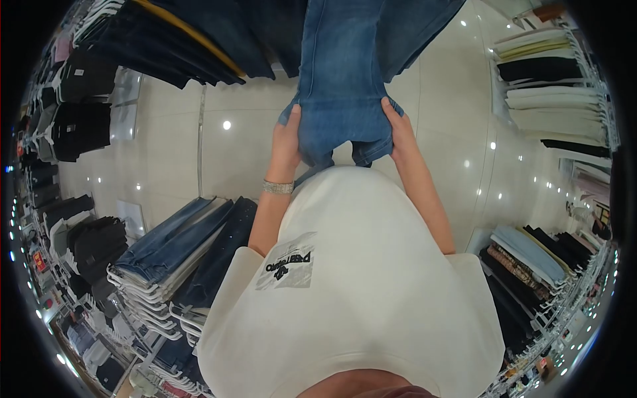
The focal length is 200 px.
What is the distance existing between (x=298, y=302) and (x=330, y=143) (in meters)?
0.287

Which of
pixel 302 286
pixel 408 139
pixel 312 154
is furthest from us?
pixel 312 154

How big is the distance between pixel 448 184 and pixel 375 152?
4.774 ft

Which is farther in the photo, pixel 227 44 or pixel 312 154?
pixel 227 44

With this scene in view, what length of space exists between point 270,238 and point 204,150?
1.452m

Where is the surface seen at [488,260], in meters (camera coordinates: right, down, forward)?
(1.694, 0.649, 1.399)

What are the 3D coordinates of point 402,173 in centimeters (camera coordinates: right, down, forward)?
(18.2, -4.7, 40.6)

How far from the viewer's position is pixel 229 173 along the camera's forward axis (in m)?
1.509

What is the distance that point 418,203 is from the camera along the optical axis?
38.7cm

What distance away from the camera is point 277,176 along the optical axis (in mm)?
405

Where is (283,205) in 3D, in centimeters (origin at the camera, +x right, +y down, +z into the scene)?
(-7.2, 2.2, 42.6)

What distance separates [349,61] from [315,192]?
1.444ft

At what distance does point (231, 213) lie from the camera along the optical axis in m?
1.123

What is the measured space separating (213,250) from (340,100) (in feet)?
2.701

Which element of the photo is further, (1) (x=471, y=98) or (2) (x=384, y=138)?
(1) (x=471, y=98)

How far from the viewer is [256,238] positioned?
0.414 m

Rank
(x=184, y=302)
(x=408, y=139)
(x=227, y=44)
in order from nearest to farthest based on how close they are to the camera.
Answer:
(x=408, y=139) < (x=184, y=302) < (x=227, y=44)

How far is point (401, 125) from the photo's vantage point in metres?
0.364

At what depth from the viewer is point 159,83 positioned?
131.7 centimetres

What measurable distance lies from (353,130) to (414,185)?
6.57 inches

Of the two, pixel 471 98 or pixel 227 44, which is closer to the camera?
pixel 227 44

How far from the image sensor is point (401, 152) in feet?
1.264

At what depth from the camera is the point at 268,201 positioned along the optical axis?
40.8 cm
